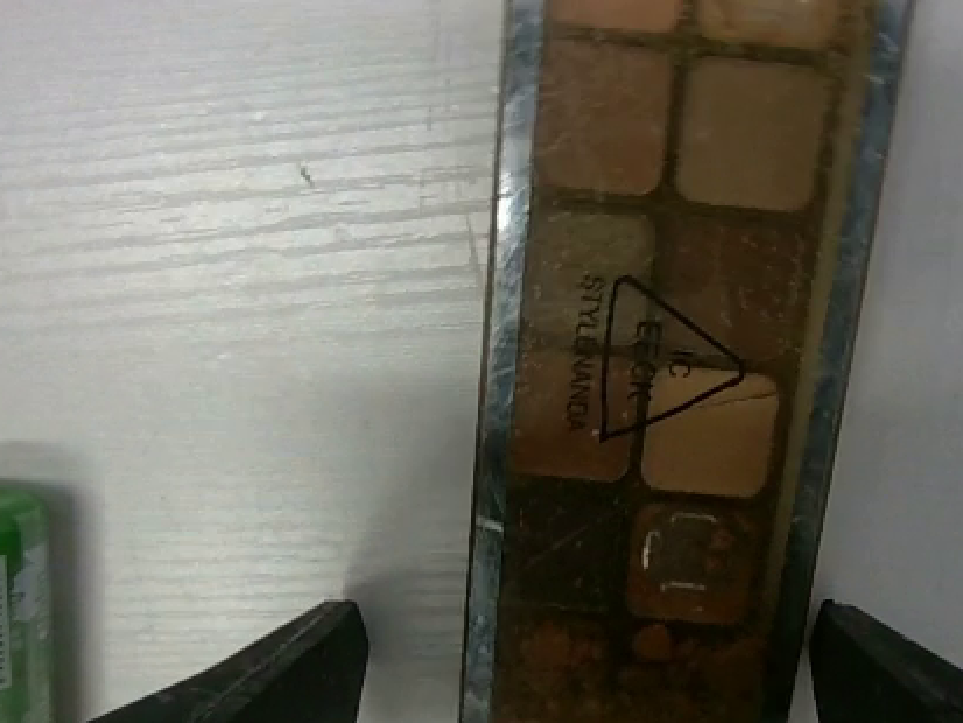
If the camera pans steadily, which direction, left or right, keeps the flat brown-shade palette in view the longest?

right

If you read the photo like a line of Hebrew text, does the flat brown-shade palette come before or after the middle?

before

